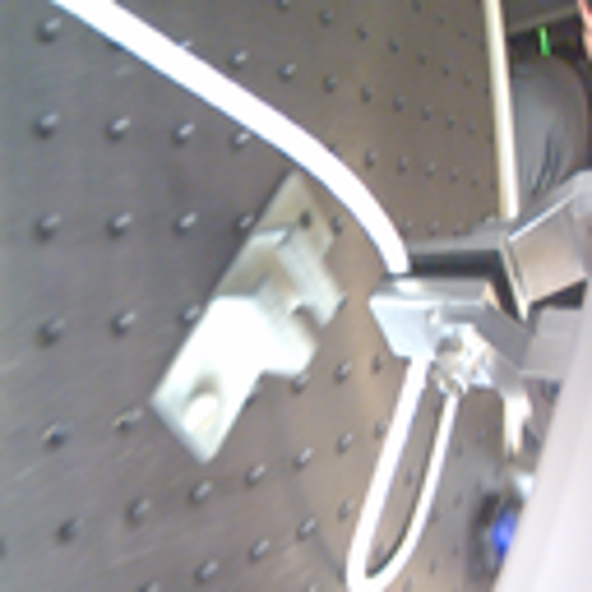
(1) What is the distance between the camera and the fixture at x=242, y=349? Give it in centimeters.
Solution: 19.3 cm
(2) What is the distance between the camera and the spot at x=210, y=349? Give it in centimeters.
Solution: 18.6 cm
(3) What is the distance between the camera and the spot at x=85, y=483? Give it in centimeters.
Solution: 15.8 cm
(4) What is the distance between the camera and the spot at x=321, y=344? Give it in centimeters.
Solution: 22.4 cm
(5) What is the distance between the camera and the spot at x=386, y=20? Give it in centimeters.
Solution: 25.7 cm
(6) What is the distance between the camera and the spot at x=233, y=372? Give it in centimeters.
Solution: 19.2 cm
